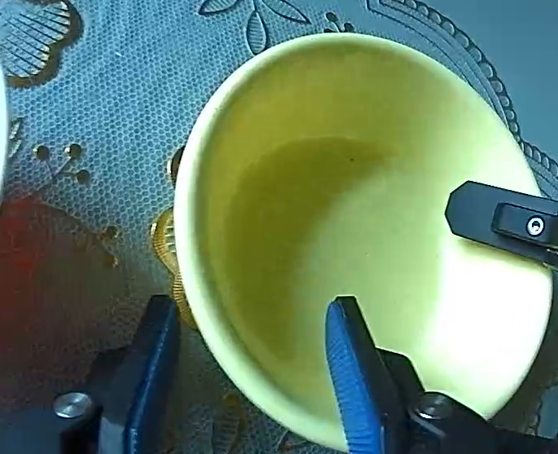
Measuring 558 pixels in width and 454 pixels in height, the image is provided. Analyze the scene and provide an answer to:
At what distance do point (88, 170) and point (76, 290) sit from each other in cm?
3.7

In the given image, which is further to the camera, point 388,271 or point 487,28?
point 487,28

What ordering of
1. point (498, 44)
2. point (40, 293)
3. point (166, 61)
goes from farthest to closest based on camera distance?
point (498, 44) → point (166, 61) → point (40, 293)

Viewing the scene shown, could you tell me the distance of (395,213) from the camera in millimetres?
154

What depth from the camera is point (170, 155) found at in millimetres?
159

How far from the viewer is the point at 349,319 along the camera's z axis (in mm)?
107

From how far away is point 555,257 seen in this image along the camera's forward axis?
0.409 feet

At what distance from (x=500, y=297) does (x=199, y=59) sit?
0.423 feet

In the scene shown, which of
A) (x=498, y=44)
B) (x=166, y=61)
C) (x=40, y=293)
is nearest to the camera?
(x=40, y=293)

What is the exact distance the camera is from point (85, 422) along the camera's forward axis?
0.075 meters

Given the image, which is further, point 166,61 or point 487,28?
point 487,28

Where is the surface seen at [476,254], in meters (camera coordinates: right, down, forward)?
(0.061, 0.009, 0.147)

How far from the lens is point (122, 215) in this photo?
149mm

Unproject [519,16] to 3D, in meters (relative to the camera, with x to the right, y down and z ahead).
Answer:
(0.144, -0.120, 0.254)

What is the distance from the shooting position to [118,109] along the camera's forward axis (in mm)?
156

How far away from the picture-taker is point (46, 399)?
0.413ft

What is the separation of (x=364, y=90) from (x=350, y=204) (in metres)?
0.035

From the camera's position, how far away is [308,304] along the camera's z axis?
0.143 m

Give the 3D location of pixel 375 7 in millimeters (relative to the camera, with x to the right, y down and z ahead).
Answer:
(45, -99, 211)

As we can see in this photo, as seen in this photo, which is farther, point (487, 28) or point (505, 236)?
point (487, 28)

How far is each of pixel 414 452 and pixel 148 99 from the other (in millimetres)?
135

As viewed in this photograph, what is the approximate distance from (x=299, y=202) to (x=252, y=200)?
15 millimetres

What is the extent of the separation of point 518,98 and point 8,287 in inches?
9.33
